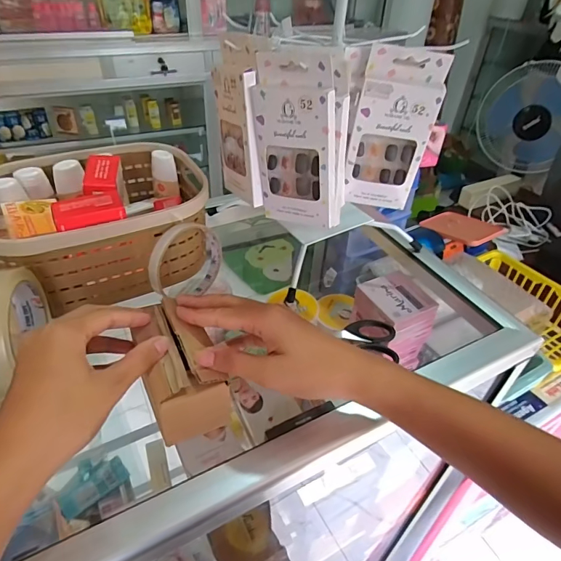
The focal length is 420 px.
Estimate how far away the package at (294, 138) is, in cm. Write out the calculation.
Endpoints: (292, 49), (296, 223)
Physical size ≈ 14.9 cm
Size in the image = √((296 - 292)² + (223 - 49)²) = 174 px
Depth = focal length · physical size / size in the image = 420 · 14.9 / 174 = 36.0 cm
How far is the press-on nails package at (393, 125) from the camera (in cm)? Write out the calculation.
Endpoints: (413, 47), (375, 206)
Physical size ≈ 14.9 cm
Size in the image = √((413 - 375)² + (206 - 47)²) = 163 px
Depth = focal length · physical size / size in the image = 420 · 14.9 / 163 = 38.4 cm
